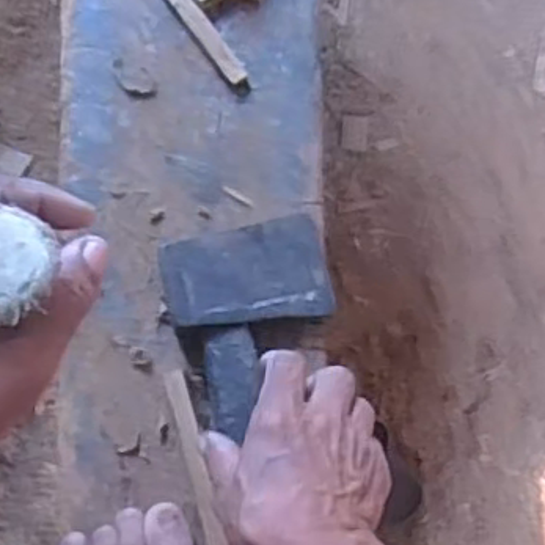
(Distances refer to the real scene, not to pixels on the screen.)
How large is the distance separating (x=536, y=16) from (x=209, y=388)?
39.07 inches

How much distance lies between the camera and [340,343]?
4.224ft

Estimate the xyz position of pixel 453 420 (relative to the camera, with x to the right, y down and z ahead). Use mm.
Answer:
(252, 205, 1225)

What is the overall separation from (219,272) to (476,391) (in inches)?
28.30

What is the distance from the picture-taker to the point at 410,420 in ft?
4.09

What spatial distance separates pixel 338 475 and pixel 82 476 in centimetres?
18.9

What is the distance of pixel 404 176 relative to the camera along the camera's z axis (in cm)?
131.5

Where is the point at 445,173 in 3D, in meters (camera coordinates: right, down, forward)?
(0.253, -0.143, 1.315)

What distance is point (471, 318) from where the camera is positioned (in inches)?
50.11

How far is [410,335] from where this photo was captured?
4.101 ft

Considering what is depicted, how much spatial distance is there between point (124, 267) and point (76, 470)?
14.0cm

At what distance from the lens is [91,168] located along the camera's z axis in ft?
2.12

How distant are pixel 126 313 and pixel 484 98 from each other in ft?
2.85

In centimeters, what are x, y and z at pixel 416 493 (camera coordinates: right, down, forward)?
(19.9, 30.6, 121.2)

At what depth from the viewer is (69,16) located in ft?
2.21

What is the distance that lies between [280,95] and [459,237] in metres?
0.69

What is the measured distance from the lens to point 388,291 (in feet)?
4.24

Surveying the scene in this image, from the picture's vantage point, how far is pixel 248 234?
2.017ft
